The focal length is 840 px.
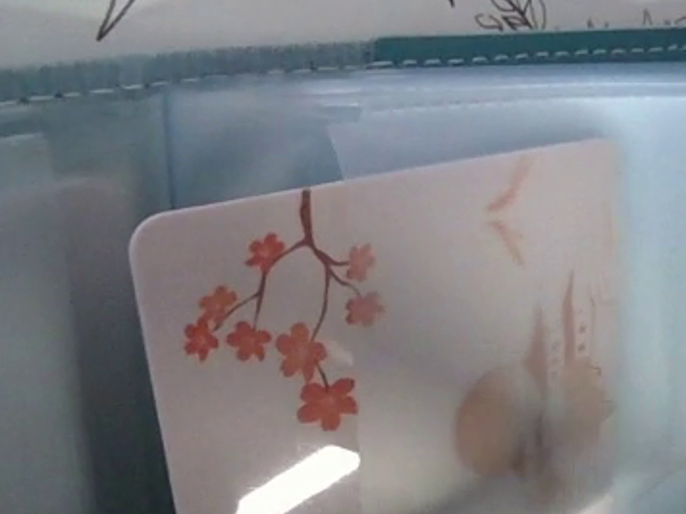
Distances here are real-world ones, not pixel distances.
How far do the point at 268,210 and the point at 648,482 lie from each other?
0.209ft

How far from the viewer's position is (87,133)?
8.0cm

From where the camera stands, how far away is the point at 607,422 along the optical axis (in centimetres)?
9.8

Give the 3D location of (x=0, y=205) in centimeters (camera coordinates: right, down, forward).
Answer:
(-2.8, -0.4, 7.5)

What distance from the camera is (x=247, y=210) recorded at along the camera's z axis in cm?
7.4

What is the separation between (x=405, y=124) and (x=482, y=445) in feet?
0.12

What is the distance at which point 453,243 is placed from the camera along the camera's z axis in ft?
0.27

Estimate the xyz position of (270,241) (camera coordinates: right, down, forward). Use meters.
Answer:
(-0.006, -0.001, 0.076)

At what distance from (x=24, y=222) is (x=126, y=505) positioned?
2.9 cm

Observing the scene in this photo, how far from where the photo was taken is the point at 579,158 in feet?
0.29

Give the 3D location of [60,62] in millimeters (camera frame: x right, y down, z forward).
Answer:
(-25, -18, 80)

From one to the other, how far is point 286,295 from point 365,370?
0.46 inches

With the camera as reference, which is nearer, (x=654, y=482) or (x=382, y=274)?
(x=382, y=274)

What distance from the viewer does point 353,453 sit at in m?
0.08

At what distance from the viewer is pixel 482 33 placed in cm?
9.8

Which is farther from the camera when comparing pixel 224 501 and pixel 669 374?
pixel 669 374

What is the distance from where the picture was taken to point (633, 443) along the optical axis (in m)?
0.10

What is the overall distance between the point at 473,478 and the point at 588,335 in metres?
0.02

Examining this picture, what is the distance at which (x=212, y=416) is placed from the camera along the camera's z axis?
3.01 inches

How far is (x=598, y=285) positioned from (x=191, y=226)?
4.7 cm
